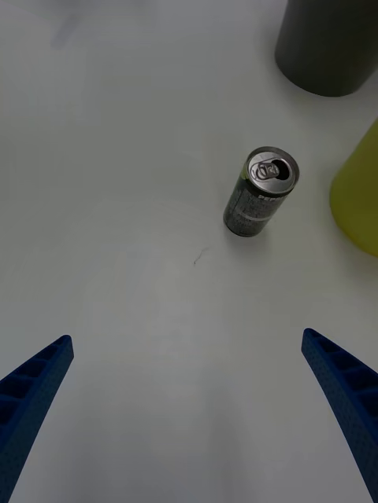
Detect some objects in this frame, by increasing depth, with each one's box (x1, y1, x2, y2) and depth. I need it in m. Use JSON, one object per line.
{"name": "black soda can", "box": [224, 147, 299, 237], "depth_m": 0.283}
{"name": "yellow cup", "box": [330, 119, 378, 256], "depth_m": 0.349}
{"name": "dark gray cup", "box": [276, 0, 378, 97], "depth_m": 0.409}

